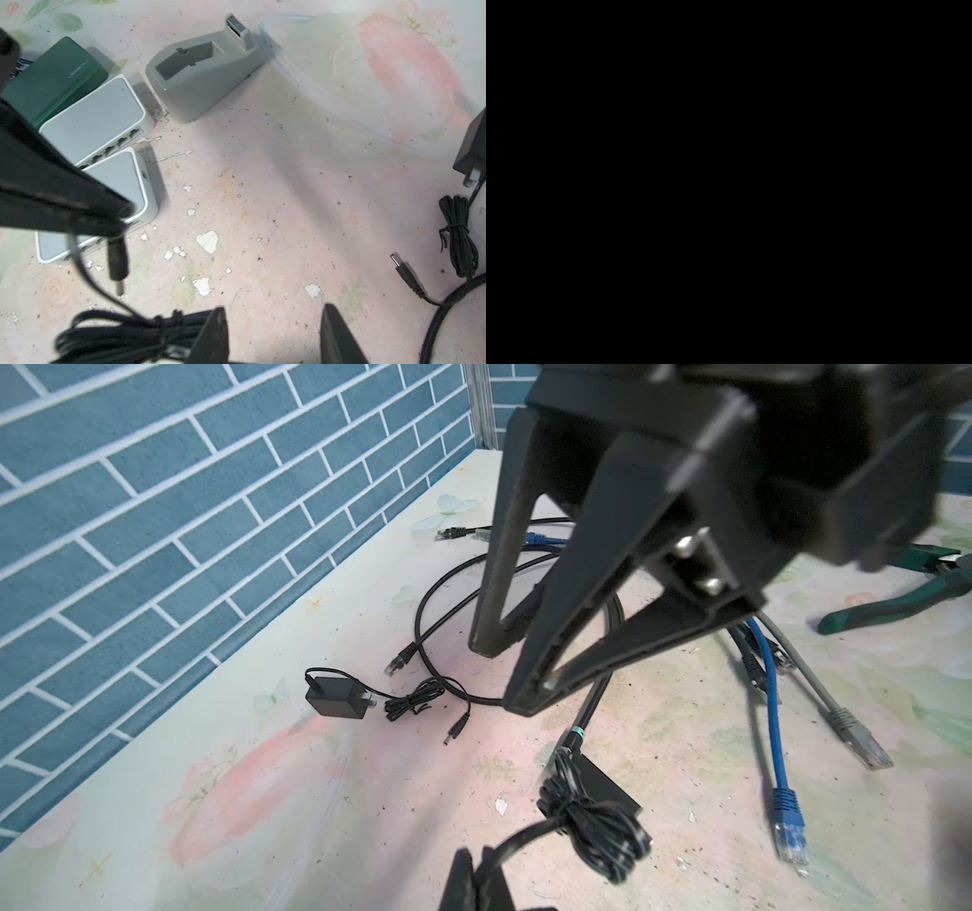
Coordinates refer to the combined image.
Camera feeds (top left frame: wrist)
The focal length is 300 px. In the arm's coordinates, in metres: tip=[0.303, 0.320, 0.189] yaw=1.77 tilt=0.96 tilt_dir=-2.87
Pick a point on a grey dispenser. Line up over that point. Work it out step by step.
Grey dispenser: at (204, 69)
Spot straight below the gripper: (290, 319)
Error right in the picture ≈ -0.074 m
Error up in the picture ≈ 0.207 m
Picture right, in the arm's axes = (cos(yaw), sin(yaw)) = (cos(1.77), sin(1.77)) = (-0.198, 0.980)
Picture up, in the arm's axes = (-sin(yaw), cos(yaw)) = (-0.980, -0.198)
Move = error right · picture right + error up · picture up = -0.074 · (-0.198, 0.980) + 0.207 · (-0.980, -0.198) = (-0.188, -0.114) m
New position = tip + move = (0.303, 0.320) + (-0.188, -0.114) = (0.115, 0.206) m
Length of the move = √((-0.188)² + (-0.114)²) = 0.220 m
Lined up before moving (within 0.02 m)? 0.220 ≥ 0.02, so no
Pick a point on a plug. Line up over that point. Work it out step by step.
Plug: at (116, 261)
Spot straight below the gripper: (290, 319)
Error right in the picture ≈ -0.065 m
Error up in the picture ≈ 0.021 m
Picture right, in the arm's axes = (cos(yaw), sin(yaw)) = (cos(1.77), sin(1.77)) = (-0.198, 0.980)
Picture up, in the arm's axes = (-sin(yaw), cos(yaw)) = (-0.980, -0.198)
Move = error right · picture right + error up · picture up = -0.065 · (-0.198, 0.980) + 0.021 · (-0.980, -0.198) = (-0.008, -0.068) m
New position = tip + move = (0.303, 0.320) + (-0.008, -0.068) = (0.295, 0.252) m
Length of the move = √((-0.008)² + (-0.068)²) = 0.068 m
Lined up before moving (within 0.02 m)? 0.068 ≥ 0.02, so no
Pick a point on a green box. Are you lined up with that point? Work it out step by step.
Green box: at (57, 74)
Spot straight below the gripper: (290, 319)
Error right in the picture ≈ -0.254 m
Error up in the picture ≈ 0.234 m
Picture right, in the arm's axes = (cos(yaw), sin(yaw)) = (cos(1.77), sin(1.77)) = (-0.198, 0.980)
Picture up, in the arm's axes = (-sin(yaw), cos(yaw)) = (-0.980, -0.198)
Move = error right · picture right + error up · picture up = -0.254 · (-0.198, 0.980) + 0.234 · (-0.980, -0.198) = (-0.179, -0.295) m
New position = tip + move = (0.303, 0.320) + (-0.179, -0.295) = (0.124, 0.025) m
Length of the move = √((-0.179)² + (-0.295)²) = 0.345 m
Lined up (within 0.02 m)? 0.345 ≥ 0.02, so no
